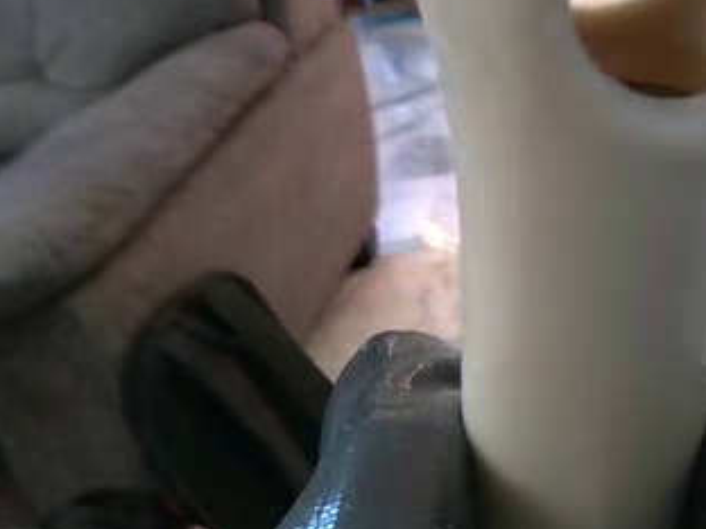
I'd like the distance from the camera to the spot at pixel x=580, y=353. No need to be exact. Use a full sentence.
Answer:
The z-distance from the camera to the spot at pixel x=580, y=353 is 7 centimetres.
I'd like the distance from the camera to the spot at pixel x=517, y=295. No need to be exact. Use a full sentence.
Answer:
The z-distance from the camera to the spot at pixel x=517, y=295 is 7 centimetres.
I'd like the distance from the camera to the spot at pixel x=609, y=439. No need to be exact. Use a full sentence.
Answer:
The z-distance from the camera to the spot at pixel x=609, y=439 is 7 centimetres.
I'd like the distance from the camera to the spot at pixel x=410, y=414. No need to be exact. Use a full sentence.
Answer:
The z-distance from the camera to the spot at pixel x=410, y=414 is 7 centimetres.
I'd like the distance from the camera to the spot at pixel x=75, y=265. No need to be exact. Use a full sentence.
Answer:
The z-distance from the camera to the spot at pixel x=75, y=265 is 98 centimetres.
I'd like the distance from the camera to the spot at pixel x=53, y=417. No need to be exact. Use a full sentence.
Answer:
The z-distance from the camera to the spot at pixel x=53, y=417 is 108 centimetres.
